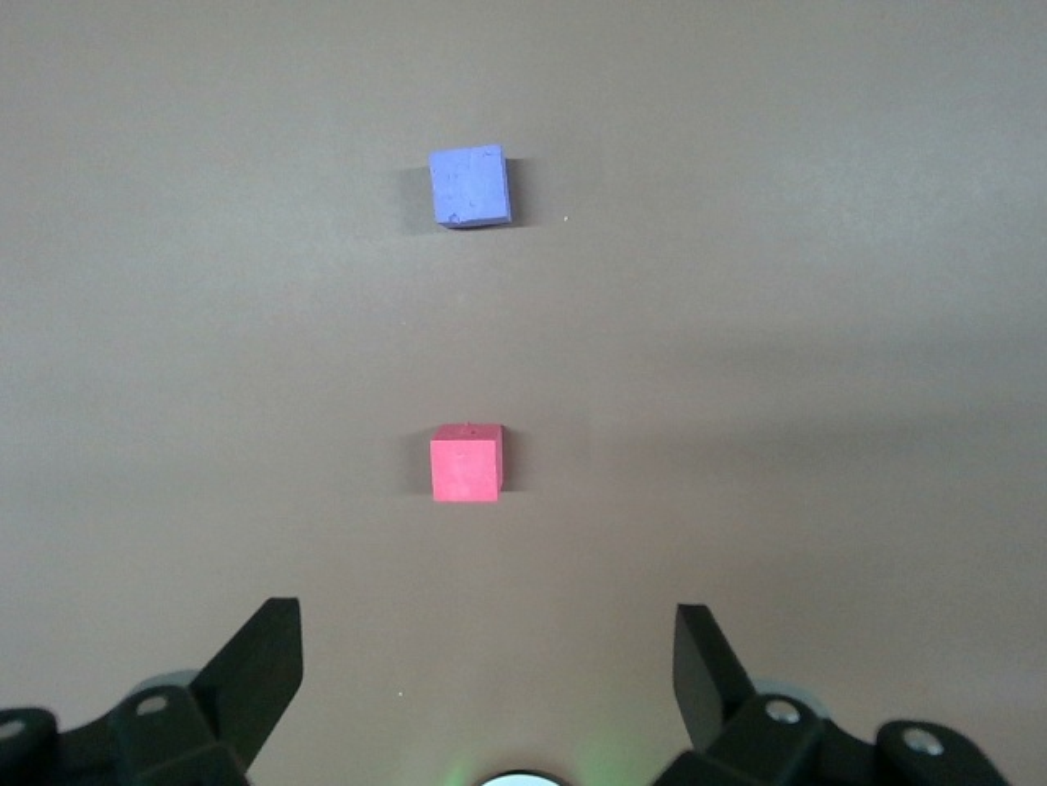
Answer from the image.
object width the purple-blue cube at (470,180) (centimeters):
6
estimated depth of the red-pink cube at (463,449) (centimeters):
58
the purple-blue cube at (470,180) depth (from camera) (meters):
0.53
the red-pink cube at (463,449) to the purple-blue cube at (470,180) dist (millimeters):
234
